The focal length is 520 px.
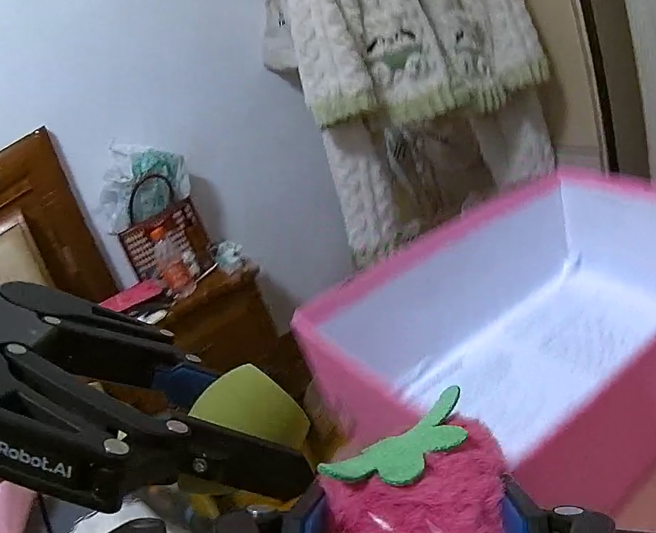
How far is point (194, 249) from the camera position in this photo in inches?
52.47

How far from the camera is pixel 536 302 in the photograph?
0.463 meters

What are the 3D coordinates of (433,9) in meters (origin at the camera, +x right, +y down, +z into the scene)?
(0.200, -0.562, 1.037)

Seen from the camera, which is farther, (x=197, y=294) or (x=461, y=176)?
(x=461, y=176)

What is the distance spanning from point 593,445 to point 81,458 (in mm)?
214

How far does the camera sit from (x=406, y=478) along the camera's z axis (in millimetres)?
117

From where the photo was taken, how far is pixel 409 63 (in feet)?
3.358

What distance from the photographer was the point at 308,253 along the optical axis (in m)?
1.758

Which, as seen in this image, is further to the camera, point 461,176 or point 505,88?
point 461,176

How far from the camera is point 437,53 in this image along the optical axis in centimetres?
103.8

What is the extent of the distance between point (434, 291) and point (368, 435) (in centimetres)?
13.4

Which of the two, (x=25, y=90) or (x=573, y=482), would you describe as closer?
(x=573, y=482)

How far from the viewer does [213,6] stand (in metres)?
1.420

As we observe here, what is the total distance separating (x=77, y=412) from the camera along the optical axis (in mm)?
127

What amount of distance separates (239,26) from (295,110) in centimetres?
33.1

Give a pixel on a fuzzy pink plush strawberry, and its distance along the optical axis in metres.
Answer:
(419, 529), 0.108 metres

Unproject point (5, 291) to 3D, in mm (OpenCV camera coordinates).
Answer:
(-125, 3, 178)
